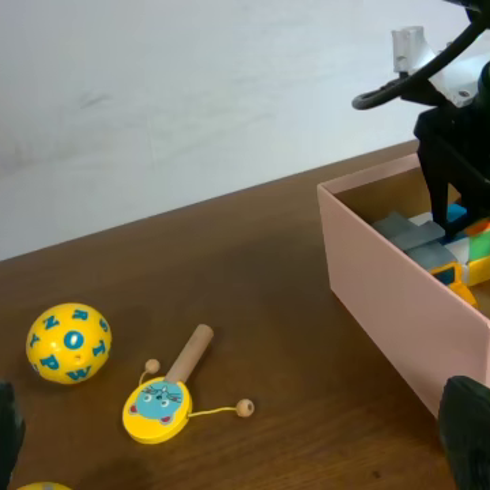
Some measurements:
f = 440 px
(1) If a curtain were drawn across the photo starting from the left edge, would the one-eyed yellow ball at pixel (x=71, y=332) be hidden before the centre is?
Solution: yes
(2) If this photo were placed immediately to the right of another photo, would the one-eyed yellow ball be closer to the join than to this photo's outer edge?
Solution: yes
